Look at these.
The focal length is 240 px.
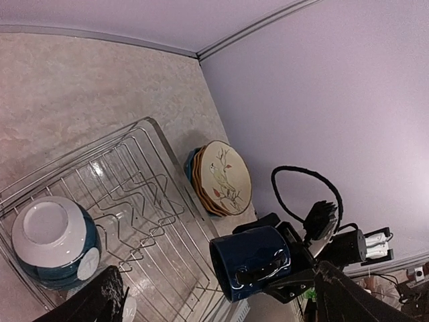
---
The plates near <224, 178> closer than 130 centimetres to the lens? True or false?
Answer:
true
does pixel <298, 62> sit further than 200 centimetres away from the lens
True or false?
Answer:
false
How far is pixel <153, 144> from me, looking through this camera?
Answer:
That's 52.2 centimetres.
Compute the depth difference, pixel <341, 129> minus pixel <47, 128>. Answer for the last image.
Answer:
About 38.8 centimetres further away.
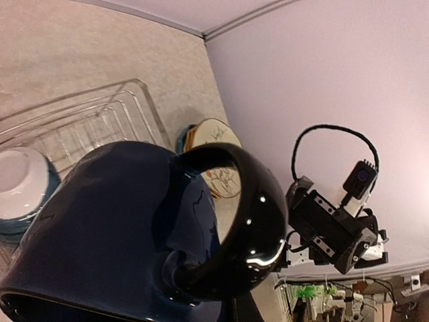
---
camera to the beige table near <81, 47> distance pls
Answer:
Roughly 37.0 centimetres from the viewpoint.
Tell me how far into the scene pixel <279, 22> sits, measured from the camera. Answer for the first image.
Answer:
About 71.6 centimetres.
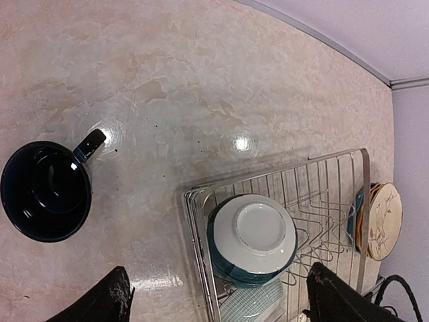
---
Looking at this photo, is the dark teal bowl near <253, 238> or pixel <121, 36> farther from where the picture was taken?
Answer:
The more distant is pixel <121, 36>.
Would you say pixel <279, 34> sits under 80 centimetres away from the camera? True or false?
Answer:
true
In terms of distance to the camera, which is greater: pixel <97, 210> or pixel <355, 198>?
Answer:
Pixel <355, 198> is further away.
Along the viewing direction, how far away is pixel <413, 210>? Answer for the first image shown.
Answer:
62.1 centimetres.
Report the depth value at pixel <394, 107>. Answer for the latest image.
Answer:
69.4 centimetres from the camera.
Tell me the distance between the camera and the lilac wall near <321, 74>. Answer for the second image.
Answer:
Estimated at 67.1 centimetres.
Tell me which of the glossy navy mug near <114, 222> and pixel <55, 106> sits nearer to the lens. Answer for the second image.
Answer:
The glossy navy mug near <114, 222>, I think.
